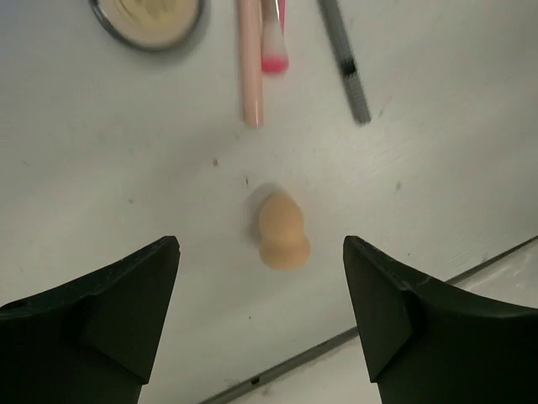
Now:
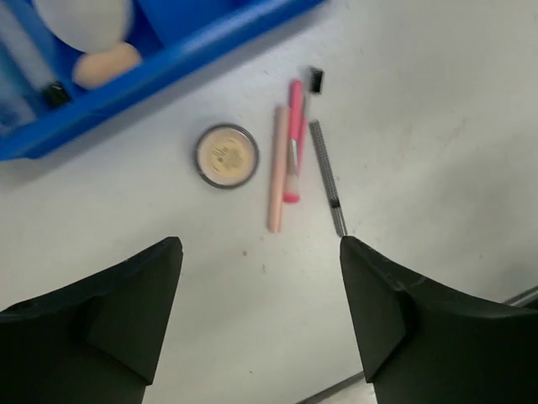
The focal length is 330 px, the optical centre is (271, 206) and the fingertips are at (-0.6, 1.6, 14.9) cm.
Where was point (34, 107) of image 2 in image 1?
out of view
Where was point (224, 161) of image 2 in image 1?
[145, 0]
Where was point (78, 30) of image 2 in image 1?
out of view
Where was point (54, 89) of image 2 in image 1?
out of view
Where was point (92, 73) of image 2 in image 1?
out of view
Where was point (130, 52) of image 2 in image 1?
out of view
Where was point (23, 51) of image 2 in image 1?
out of view
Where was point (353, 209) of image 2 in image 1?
[379, 76]
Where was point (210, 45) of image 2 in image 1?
out of view
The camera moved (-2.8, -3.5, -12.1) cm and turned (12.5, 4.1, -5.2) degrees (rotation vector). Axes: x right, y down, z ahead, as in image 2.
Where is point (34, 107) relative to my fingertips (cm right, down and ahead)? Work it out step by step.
Same point in image 1: out of view, so can't triangulate
Depth: about 27.2 cm
Right of the camera: about -19.9 cm
Down from the camera: about -8.3 cm
From the fingertips = (right, down, depth) - fingertips = (-19.9, -8.3, 27.2) - (-0.6, 1.6, 14.9) = (-19.3, -9.9, 12.3) cm
Between the fingers? no
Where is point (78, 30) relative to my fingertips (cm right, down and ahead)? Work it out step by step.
Same point in image 1: out of view, so can't triangulate
Depth: about 26.8 cm
Right of the camera: about -15.9 cm
Down from the camera: about -14.5 cm
From the fingertips = (right, down, depth) - fingertips = (-15.9, -14.5, 26.8) - (-0.6, 1.6, 14.9) = (-15.3, -16.1, 11.9) cm
Between the fingers? no
